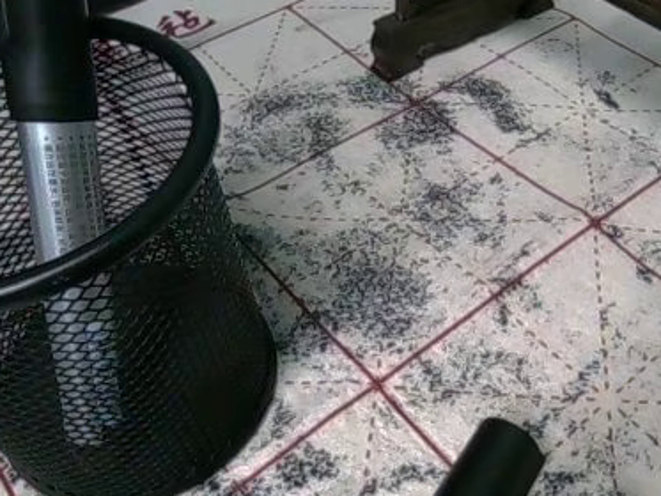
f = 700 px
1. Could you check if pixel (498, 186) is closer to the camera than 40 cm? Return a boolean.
True
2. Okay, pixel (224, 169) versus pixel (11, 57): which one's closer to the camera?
Pixel (11, 57).
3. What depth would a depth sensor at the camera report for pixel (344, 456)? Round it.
20 cm.
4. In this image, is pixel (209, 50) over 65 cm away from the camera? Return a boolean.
False
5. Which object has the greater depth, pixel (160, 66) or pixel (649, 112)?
Pixel (649, 112).
